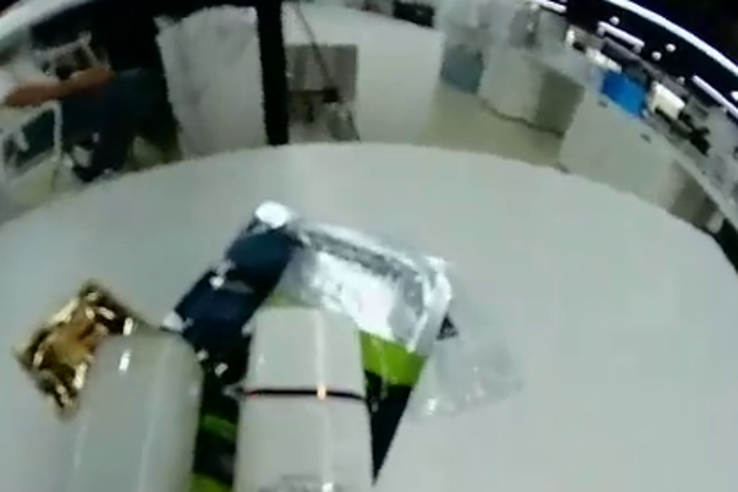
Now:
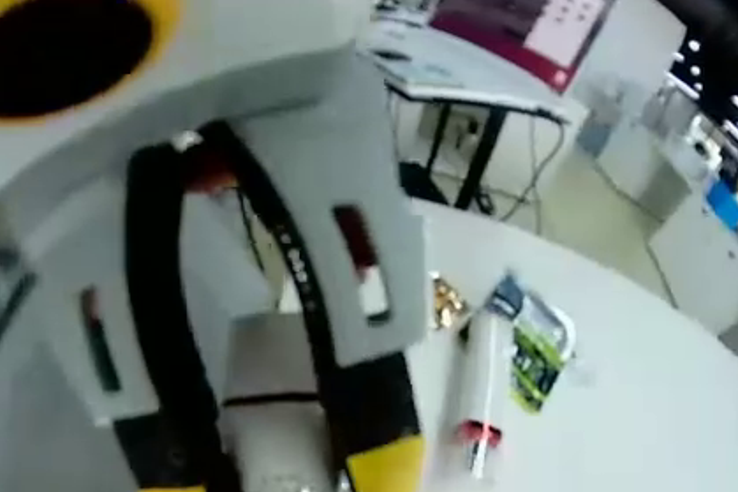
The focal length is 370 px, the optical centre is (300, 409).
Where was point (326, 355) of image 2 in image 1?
moved
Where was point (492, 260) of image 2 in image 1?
[225, 208]
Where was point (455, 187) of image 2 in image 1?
hidden
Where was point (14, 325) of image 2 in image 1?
out of view
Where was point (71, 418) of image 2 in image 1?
out of view
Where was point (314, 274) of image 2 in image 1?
moved
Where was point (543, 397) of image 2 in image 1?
out of view
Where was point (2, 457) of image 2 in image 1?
out of view
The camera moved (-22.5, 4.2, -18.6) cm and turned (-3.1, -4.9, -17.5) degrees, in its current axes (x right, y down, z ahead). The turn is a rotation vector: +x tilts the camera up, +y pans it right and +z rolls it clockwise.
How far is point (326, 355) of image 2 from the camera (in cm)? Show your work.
Same point in image 1: it moved, so can't triangulate
Depth ~ 7.9 cm
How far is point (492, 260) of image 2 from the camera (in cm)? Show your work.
Same point in image 1: (225, 208)
Lens distortion: too large to triangulate
Depth ~ 38.4 cm
